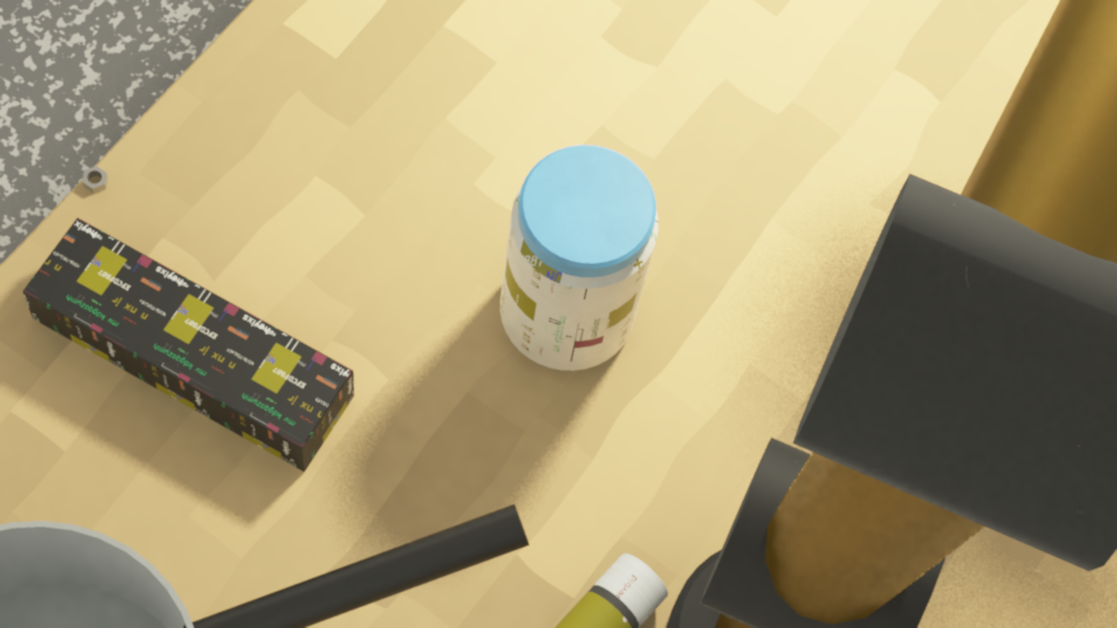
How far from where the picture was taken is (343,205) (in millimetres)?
1243

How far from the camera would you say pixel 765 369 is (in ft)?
4.009

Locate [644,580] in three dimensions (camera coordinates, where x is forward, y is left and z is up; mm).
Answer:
(1132, -45, -141)

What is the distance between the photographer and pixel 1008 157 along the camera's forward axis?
63.4 centimetres

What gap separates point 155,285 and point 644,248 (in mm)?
273

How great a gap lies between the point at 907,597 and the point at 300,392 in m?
0.364

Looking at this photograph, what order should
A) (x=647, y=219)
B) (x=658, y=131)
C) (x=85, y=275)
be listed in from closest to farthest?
(x=647, y=219) < (x=85, y=275) < (x=658, y=131)

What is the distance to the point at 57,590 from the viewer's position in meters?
1.135

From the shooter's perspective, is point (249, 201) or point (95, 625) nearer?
point (95, 625)

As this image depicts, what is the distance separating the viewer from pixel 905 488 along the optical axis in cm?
61.6

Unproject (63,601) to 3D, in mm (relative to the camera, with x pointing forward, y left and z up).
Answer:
(1133, 262, -152)

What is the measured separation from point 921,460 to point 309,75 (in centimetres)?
74.9

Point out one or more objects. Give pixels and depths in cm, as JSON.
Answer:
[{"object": "box", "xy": [190, 344], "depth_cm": 115.9}, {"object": "battery", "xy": [619, 597], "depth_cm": 112.7}]

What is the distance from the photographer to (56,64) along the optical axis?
6.733 feet

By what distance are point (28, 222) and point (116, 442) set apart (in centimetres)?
86.0

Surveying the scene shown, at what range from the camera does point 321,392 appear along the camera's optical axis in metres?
1.154

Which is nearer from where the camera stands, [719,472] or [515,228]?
[515,228]

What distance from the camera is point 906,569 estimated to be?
790 mm
